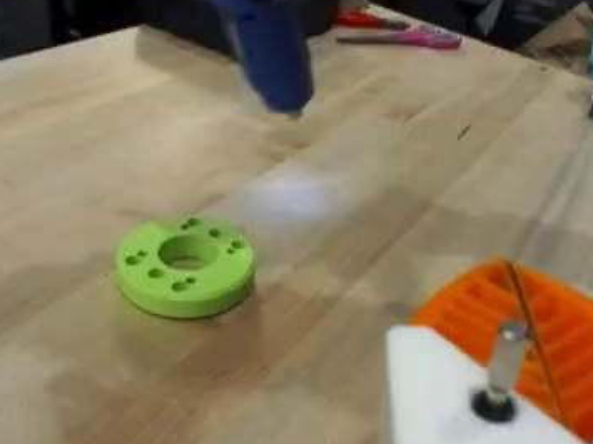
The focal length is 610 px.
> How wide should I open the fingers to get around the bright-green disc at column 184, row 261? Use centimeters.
8.5 cm, roughly.
